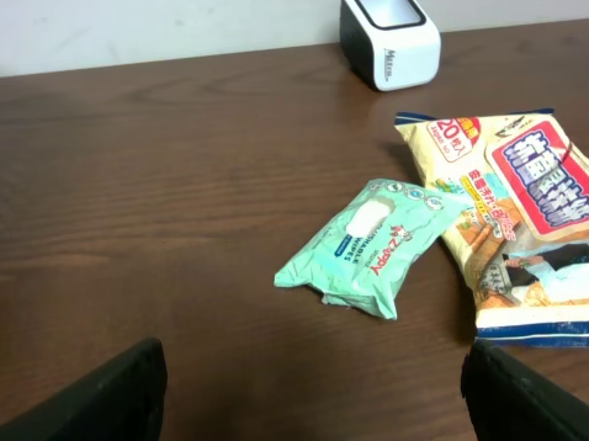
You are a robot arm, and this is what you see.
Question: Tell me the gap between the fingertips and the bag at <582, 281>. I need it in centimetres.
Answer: 18.2 cm

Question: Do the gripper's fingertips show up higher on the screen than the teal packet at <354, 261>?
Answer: no

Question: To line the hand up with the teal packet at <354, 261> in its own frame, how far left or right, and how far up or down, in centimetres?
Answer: 2.7 cm right; 5.9 cm down

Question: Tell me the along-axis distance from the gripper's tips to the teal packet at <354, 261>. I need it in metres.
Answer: 0.140 m

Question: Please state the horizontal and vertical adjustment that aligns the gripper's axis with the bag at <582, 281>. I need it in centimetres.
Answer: 14.2 cm right; 4.8 cm down

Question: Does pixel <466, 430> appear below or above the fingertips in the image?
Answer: below

